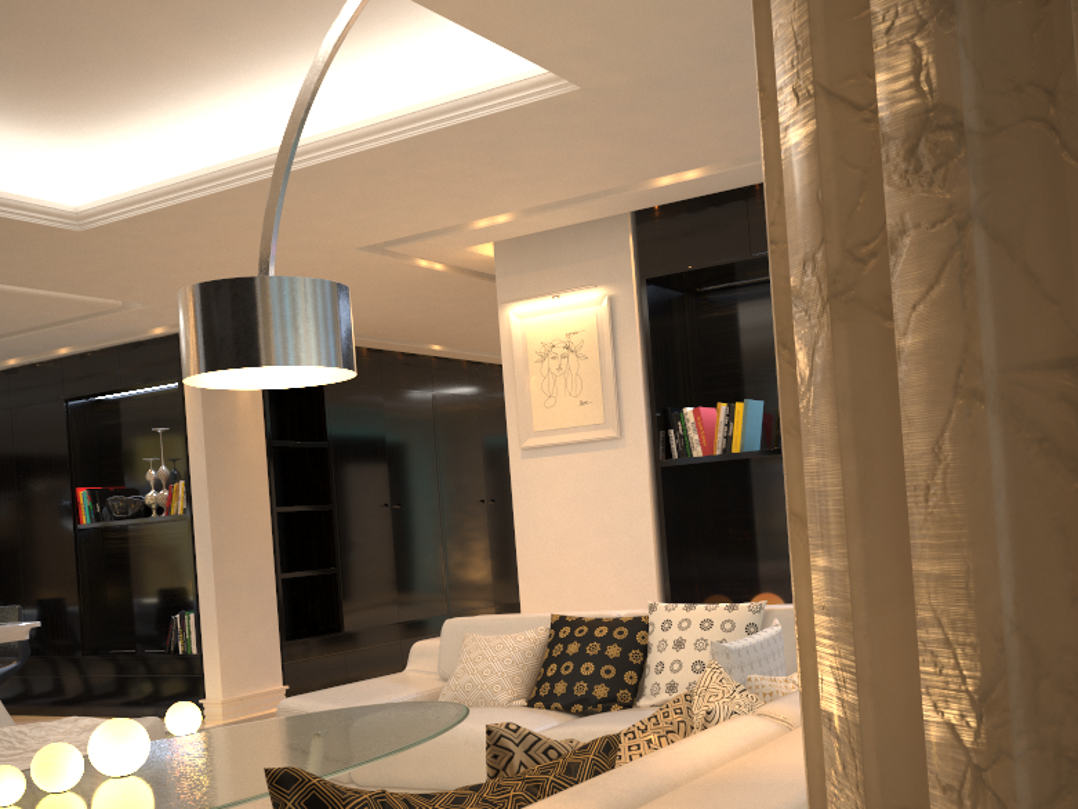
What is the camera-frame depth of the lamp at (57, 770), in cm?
290.2
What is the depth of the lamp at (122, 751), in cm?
305.3
